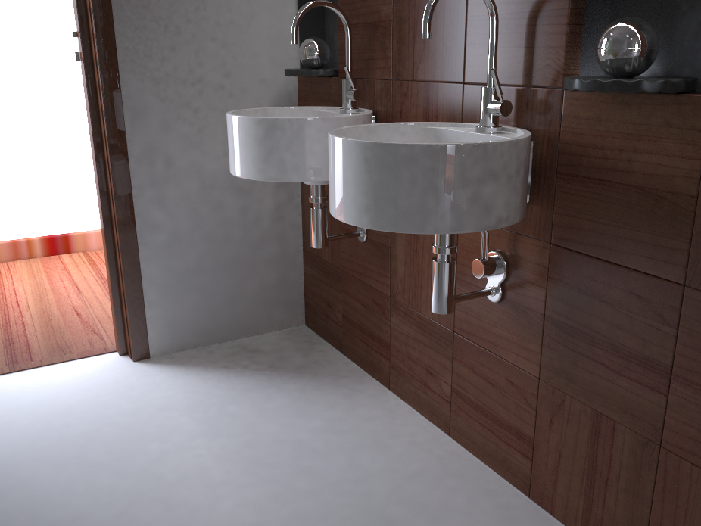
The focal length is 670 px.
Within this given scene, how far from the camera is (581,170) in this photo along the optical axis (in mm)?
1315

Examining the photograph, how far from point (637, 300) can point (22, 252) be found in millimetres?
3223

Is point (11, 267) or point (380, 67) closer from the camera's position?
point (380, 67)

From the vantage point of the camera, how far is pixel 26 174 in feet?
11.4

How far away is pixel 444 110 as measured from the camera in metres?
1.67

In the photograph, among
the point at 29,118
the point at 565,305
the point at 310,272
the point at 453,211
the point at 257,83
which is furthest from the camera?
the point at 29,118

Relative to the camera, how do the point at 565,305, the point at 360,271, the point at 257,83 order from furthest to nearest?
the point at 257,83
the point at 360,271
the point at 565,305

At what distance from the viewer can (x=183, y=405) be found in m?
2.06

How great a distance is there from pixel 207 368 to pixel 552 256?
133 cm

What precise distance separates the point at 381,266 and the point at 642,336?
0.93 m

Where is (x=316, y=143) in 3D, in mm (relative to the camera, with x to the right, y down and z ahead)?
(-89, -310, 1747)

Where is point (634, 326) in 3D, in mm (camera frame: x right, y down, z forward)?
(533, 120, 1257)

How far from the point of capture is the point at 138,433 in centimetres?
191

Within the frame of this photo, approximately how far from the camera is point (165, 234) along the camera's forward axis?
2.30 metres

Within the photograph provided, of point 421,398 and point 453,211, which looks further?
point 421,398

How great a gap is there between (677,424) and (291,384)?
1259mm

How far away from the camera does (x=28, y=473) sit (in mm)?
1727

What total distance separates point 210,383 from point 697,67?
5.40ft

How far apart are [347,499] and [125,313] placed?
112cm

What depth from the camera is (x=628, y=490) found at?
133 cm

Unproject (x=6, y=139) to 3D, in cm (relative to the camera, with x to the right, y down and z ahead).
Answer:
(-173, -62, 340)

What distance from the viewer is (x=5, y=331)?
263cm
